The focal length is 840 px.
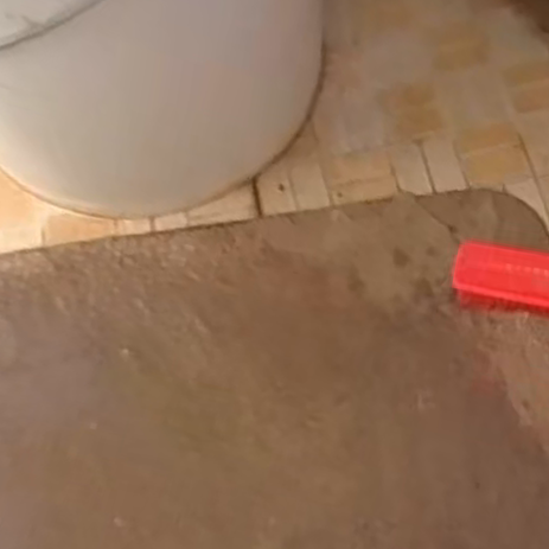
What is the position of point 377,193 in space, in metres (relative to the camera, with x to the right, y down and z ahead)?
(0.073, -0.057, 0.584)

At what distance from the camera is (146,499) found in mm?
516

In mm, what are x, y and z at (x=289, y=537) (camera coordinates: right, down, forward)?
(10, 154, 502)

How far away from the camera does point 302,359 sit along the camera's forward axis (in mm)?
540

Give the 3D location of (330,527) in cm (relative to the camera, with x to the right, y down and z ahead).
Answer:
(3.4, 14.8, 50.1)

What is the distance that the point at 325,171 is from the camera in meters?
0.60

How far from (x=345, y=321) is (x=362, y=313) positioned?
0.040 ft

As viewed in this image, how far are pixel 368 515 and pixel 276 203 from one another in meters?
0.22

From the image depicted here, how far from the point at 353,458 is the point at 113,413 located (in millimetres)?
150

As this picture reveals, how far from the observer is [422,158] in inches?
23.39

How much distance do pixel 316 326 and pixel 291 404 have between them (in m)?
0.05

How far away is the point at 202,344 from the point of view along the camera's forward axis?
552 millimetres

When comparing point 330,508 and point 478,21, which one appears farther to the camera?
point 478,21

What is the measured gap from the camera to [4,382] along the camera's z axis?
545mm

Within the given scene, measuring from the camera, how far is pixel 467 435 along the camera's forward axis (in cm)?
51.3

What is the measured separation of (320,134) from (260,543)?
286 mm

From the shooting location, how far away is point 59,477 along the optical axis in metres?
0.52

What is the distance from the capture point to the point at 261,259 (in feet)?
1.87

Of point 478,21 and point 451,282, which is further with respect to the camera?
point 478,21

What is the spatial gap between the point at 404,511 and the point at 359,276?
0.15 m
